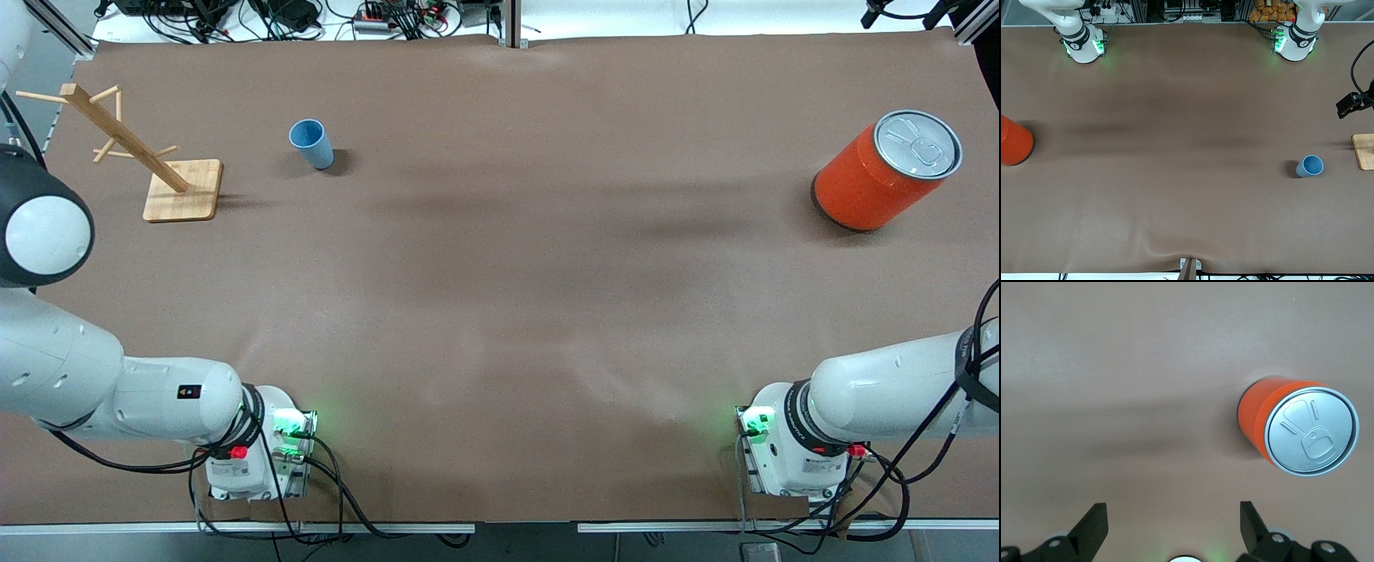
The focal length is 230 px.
How far ahead of the fingertips, along the gripper's axis, is the big orange can seen at column 1298, row 431? Give it in m.
about 0.232 m
how much do we translate the arm in the plane at right angles to the fingers to target the big orange can seen at column 1298, row 431
Give it in m.
0.205 m to the right, then 0.019 m up
